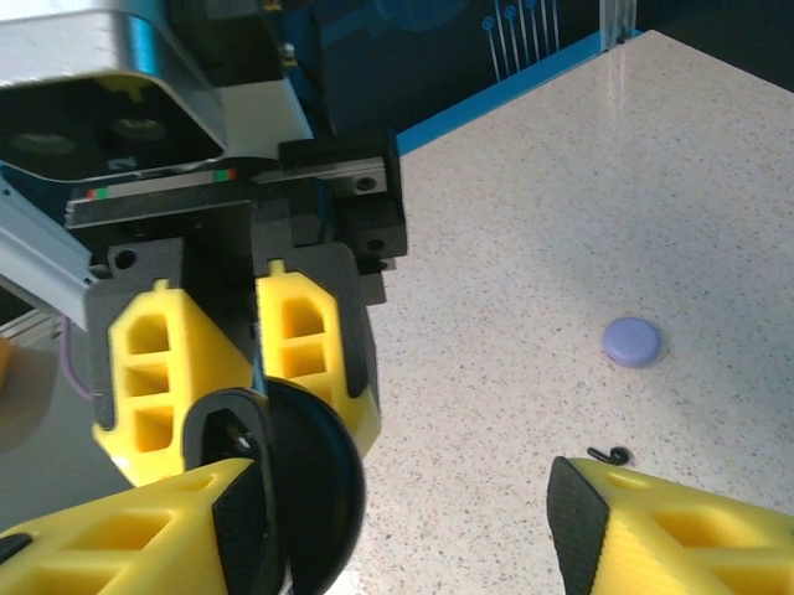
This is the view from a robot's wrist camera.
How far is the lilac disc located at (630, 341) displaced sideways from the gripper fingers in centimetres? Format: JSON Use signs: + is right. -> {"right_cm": 20.8}
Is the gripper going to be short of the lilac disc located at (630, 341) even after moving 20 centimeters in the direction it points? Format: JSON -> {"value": true}
